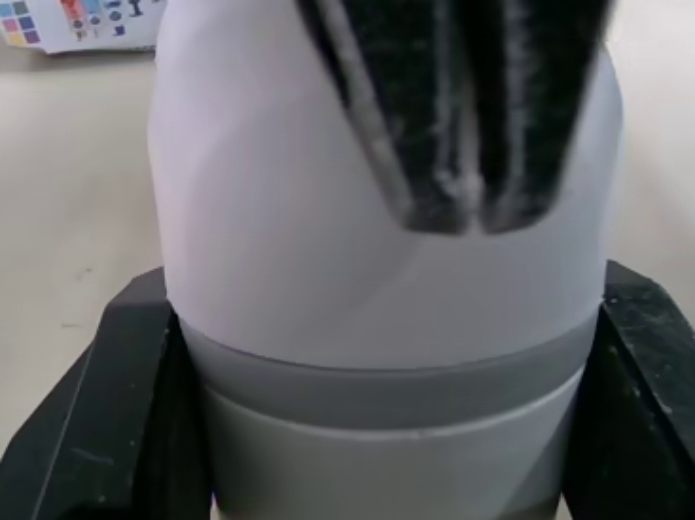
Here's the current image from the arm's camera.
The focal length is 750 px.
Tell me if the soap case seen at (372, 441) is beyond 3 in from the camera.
no
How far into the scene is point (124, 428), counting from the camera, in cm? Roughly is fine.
around 6 cm
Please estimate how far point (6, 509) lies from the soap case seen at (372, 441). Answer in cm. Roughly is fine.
around 3 cm
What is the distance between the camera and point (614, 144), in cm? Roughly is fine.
around 6 cm
